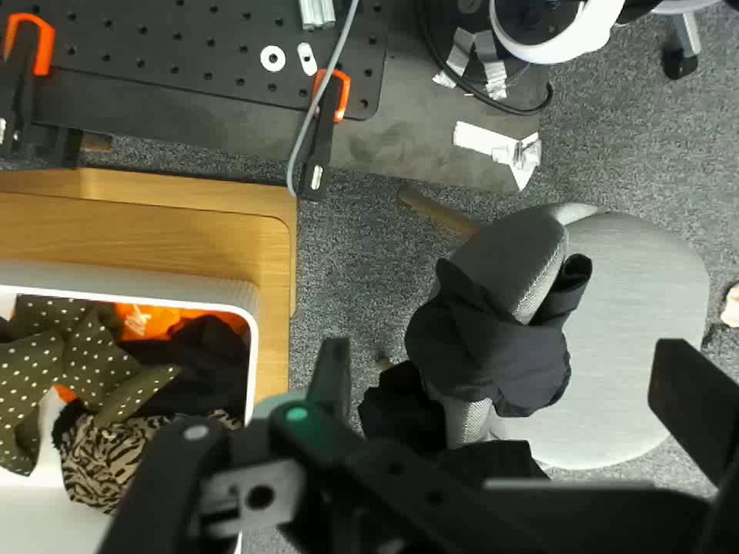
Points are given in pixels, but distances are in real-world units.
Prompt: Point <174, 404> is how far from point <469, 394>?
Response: Roughly 31.4 centimetres.

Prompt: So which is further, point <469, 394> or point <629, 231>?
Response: Point <629, 231>.

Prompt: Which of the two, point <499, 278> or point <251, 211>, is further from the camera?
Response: Point <251, 211>.

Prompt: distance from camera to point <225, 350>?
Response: Roughly 60.2 centimetres.

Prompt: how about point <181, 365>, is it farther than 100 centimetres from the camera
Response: No.

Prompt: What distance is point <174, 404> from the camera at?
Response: Roughly 61.6 centimetres.

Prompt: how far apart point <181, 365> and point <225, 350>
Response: Roughly 4.7 centimetres.

